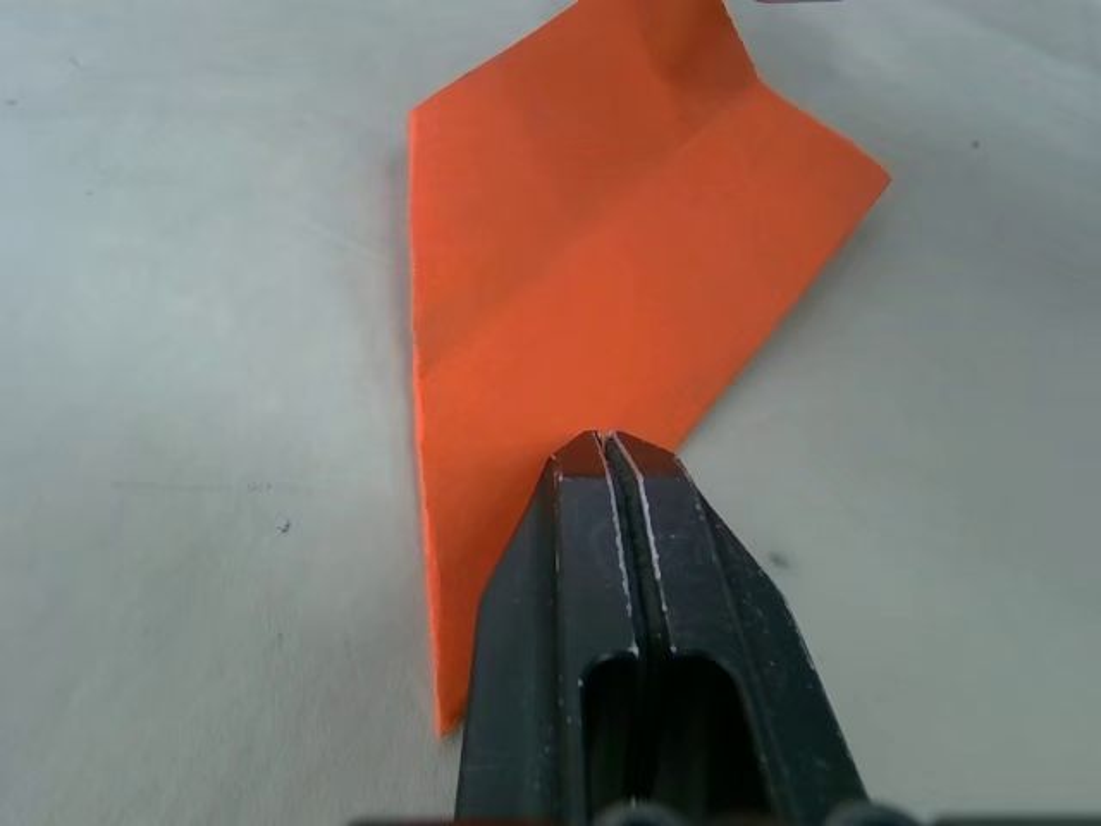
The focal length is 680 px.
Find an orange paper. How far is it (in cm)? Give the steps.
Pixel: (625, 207)
Edges: (411, 229), (677, 443)
Size in the image = √((677 - 411)² + (443 - 229)²) = 341 px
Actual size ≈ 5.8 cm
Depth = focal length · actual size / size in the image = 680 · 5.8 / 341 = 11.6 cm
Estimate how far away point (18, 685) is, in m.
0.078
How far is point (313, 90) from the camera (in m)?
0.144
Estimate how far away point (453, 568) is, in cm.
9.0
